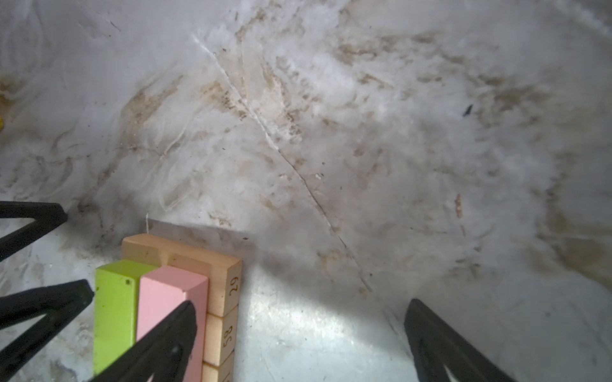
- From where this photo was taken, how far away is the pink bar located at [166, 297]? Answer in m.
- Roughly 0.102 meters.
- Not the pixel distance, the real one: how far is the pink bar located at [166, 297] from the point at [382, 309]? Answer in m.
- Approximately 0.102 meters.
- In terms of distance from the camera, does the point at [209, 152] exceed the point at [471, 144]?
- Yes.
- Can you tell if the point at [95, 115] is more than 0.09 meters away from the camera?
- Yes.
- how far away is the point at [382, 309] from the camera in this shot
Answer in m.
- Around 0.101 meters.
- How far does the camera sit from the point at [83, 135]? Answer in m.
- Around 0.160 meters.
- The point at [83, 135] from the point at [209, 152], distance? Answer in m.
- Straight line: 0.115 meters.
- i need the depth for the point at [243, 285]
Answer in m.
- About 0.122 meters.
